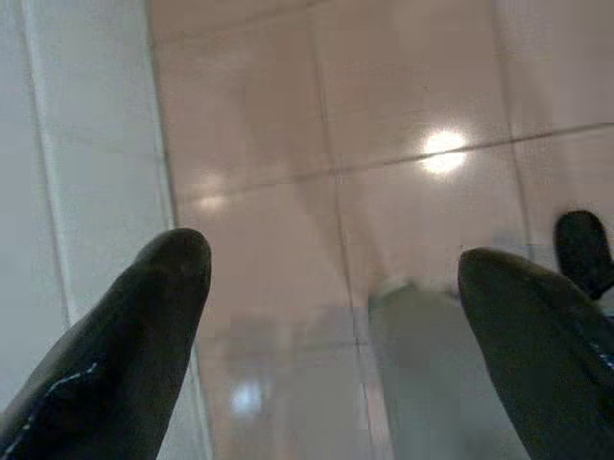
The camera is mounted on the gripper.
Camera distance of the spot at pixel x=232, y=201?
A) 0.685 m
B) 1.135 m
A
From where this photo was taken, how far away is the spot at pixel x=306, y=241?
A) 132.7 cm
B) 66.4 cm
B
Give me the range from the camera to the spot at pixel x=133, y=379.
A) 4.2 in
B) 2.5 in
B
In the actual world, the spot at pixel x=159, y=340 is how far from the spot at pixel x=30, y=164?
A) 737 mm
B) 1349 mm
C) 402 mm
C
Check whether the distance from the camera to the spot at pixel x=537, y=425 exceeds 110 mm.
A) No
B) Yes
A
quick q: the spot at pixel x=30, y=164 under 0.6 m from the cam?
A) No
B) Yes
B
